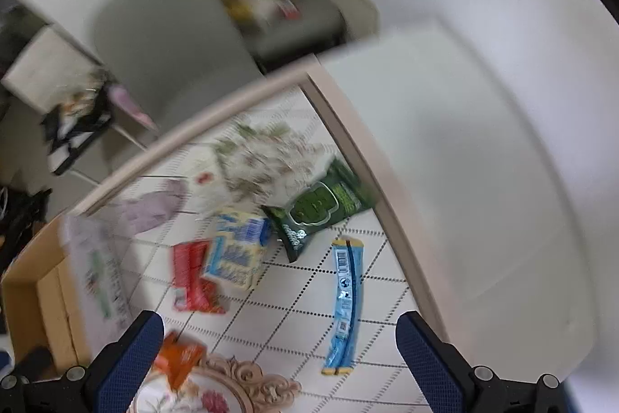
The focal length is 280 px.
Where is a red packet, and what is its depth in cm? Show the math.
Location: (197, 294)
Endpoints: (196, 241), (199, 311)
Span in pixels = √((199 − 196)² + (311 − 241)²) = 70 px
True span ≈ 9.6 cm
Distance = focal length × true span / span in pixels = 280 × 9.6 / 70 = 38.4 cm
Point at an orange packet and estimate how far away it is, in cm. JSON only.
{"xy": [177, 357], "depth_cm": 35.7}
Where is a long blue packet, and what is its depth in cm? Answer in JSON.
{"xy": [345, 249], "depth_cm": 32.8}
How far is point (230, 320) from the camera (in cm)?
36.6
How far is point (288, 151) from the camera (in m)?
0.389
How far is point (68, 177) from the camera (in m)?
1.520
